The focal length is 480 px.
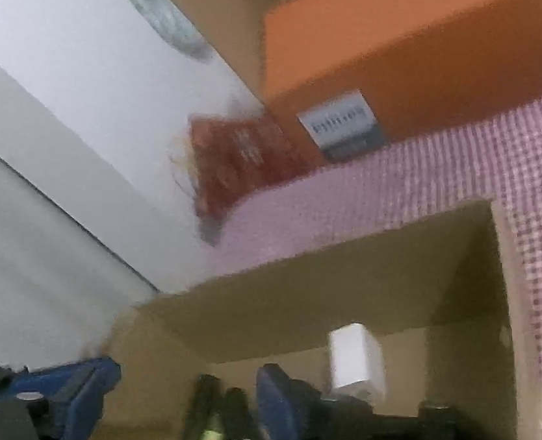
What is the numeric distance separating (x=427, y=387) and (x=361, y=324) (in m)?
0.071

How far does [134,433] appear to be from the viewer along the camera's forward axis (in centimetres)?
35.3

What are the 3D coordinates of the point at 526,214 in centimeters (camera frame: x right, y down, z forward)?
(20.8, -0.8, 35.3)

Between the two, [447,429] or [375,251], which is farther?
[375,251]

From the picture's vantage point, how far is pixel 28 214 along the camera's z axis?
1.177 meters

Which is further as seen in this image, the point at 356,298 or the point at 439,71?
the point at 439,71

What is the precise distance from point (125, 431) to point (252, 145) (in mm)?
877

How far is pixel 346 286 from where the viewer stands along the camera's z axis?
1.076 ft

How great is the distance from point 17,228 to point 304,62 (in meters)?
0.907

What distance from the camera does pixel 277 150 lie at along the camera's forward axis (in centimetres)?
114.4

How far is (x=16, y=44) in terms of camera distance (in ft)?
2.987

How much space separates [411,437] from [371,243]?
0.711 ft

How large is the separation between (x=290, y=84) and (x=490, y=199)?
0.422 m

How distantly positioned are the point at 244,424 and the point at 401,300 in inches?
6.41

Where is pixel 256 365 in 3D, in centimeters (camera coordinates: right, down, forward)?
(-1.1, 12.9, 42.1)

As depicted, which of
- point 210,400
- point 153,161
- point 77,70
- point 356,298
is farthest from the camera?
point 153,161

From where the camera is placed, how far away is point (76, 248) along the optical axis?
1.283m

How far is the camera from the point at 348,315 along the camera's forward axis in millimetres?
352

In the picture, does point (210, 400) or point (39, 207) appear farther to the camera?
point (39, 207)

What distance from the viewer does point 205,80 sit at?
144.1 cm

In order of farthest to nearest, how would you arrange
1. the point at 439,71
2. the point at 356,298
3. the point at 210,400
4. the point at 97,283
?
the point at 97,283, the point at 439,71, the point at 210,400, the point at 356,298

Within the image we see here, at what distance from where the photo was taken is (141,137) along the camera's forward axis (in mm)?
1152

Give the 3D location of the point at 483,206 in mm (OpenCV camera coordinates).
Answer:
(118, -9, 251)
